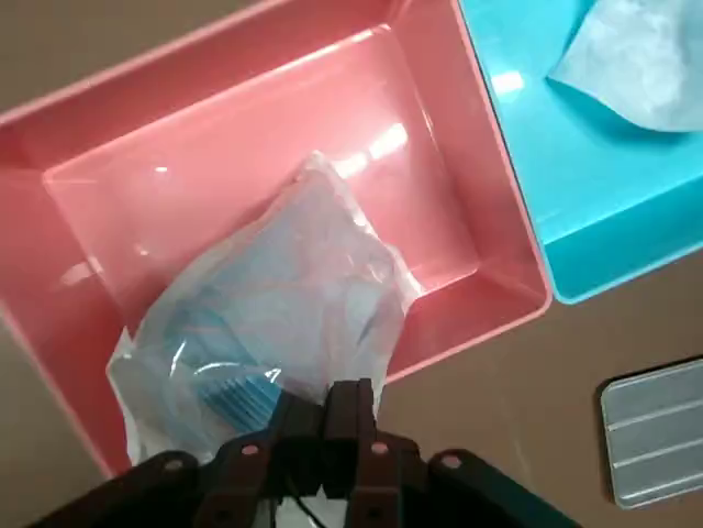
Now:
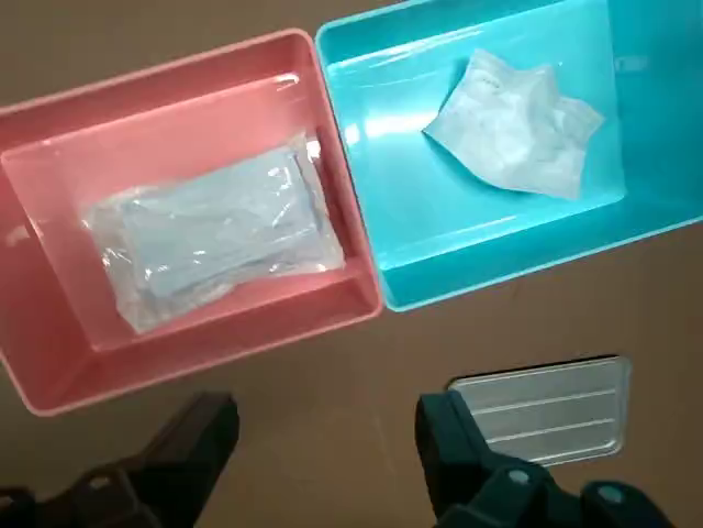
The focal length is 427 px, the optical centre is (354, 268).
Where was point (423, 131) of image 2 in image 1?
[547, 77]
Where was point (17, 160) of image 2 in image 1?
[64, 178]
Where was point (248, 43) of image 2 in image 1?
out of view
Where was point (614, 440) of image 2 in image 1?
out of view
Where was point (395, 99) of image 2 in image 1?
[509, 43]
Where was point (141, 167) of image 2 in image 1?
[211, 169]
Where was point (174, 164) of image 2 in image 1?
[250, 159]
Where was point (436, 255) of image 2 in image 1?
[574, 231]
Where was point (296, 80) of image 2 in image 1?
[387, 35]
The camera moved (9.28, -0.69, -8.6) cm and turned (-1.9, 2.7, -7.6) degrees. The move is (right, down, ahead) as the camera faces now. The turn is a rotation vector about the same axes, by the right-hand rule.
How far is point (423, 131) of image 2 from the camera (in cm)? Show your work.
In image 1: (547, 77)
Lens distortion: small
With the camera's turn undone = (547, 77) rotated by (1.9, -2.7, 7.6) degrees = (550, 90)
Disparity in x = 550 − 423 = 127 px
Pixels from centre = 550 − 354 = 196 px
Depth = (focal length × move right − pixels from centre × move ahead) / disparity = (427 × 9.28 − 196 × (-8.6)) / 127 = (3962.56 − (-1685.6)) / 127 = 5648.16 / 127 = 44.5 cm
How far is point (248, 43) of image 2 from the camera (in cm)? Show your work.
In image 1: out of view, so can't triangulate
Estimated depth ≈ 31.5 cm
